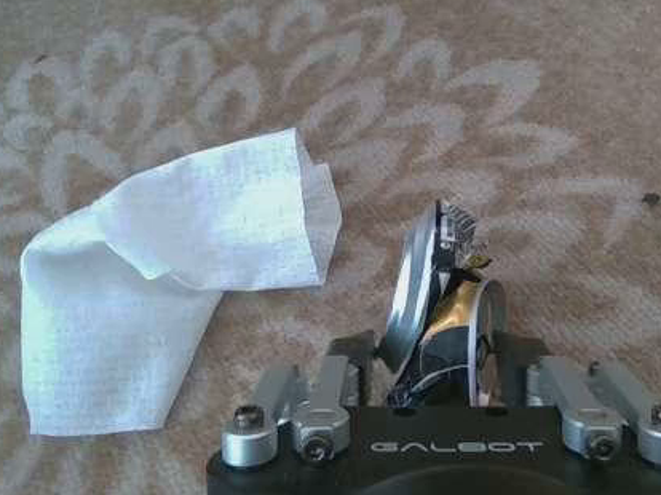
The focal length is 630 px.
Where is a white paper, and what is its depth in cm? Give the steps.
Location: (126, 277)
Endpoints: (24, 396), (304, 149)
Apparent size = √((304 − 24)² + (396 − 149)²) = 373 px
Physical size ≈ 14.1 cm
Depth = focal length × physical size ÷ apparent size = 630 × 14.1 ÷ 373 = 23.8 cm
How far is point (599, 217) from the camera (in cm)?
27.1
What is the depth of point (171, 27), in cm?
39.7
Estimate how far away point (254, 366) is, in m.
0.244
